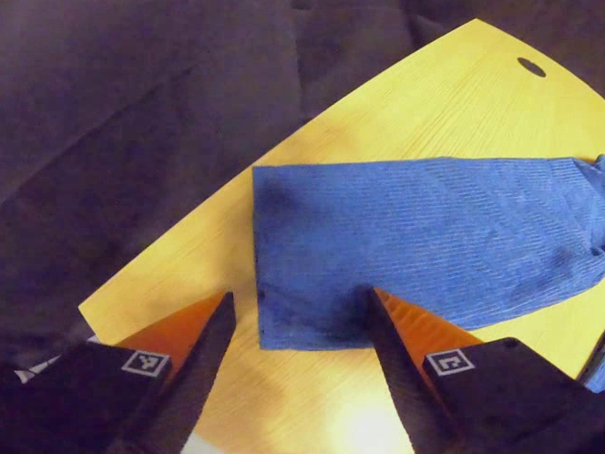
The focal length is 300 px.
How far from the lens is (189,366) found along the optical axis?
0.277 feet

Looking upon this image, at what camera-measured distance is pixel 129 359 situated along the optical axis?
7.3 cm

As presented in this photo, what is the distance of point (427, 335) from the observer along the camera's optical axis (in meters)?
0.099

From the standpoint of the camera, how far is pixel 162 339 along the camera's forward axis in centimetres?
9.7

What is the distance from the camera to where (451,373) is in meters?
0.068

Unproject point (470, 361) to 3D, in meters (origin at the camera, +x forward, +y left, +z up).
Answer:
(0.072, -0.052, -0.049)

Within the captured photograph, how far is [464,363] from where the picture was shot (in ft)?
0.234

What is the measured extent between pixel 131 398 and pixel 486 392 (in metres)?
0.094

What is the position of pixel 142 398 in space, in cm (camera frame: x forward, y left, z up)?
(5.7, 4.2, -5.4)

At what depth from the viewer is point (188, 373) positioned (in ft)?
0.268

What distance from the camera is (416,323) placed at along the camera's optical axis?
108 millimetres

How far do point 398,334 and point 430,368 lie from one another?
0.029m

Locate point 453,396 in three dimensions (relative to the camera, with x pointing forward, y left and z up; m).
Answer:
(0.058, -0.040, -0.052)

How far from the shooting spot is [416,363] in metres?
0.082
